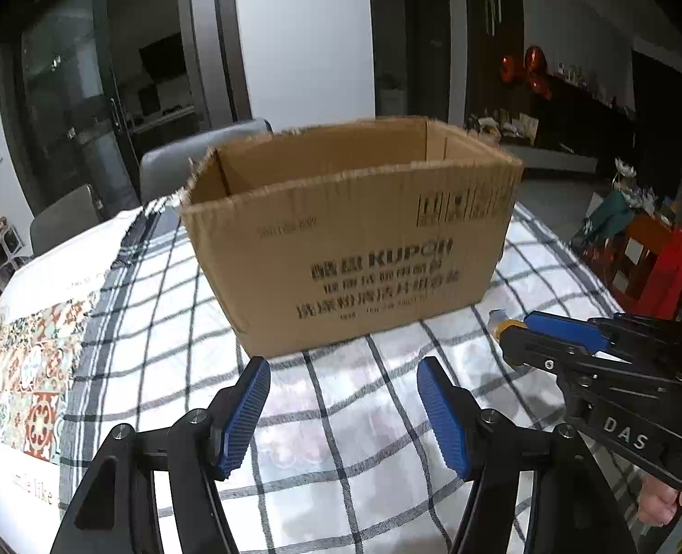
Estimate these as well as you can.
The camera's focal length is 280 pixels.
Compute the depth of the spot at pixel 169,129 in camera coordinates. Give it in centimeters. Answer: 247 centimeters
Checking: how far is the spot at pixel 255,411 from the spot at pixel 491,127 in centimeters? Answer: 243 centimeters
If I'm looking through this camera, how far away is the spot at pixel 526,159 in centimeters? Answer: 196 centimeters
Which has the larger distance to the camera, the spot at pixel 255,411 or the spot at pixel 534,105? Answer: the spot at pixel 534,105
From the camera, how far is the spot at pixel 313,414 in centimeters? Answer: 20 centimeters
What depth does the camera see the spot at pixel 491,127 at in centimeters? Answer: 178 centimeters
